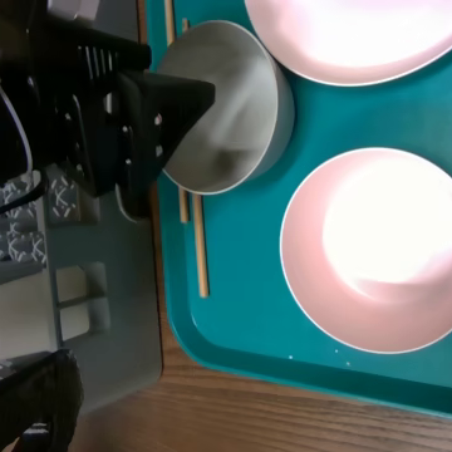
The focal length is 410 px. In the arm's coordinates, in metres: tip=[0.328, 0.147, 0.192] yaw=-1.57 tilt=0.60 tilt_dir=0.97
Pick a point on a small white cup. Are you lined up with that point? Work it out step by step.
Small white cup: at (5, 312)
Spot straight below the gripper: (421, 253)
Error right in the image ≈ -0.298 m
Error up in the image ≈ -0.060 m
Image right, in the arm's axes = (cos(yaw), sin(yaw)) = (cos(-1.57), sin(-1.57)) = (0.001, -1.000)
Image up, in the arm's axes = (-sin(yaw), cos(yaw)) = (1.000, 0.001)
Move = error right × image right + error up × image up = -0.298 × (0.001, -1.000) + (-0.060) × (1.000, 0.001) = (-0.060, 0.298) m
Goal = tip + move = (0.328, 0.147) + (-0.060, 0.298) = (0.268, 0.445) m
Length of the move = √((-0.060)² + 0.298²) = 0.304 m
Lined up (within 0.02 m)? 0.304 ≥ 0.02, so no
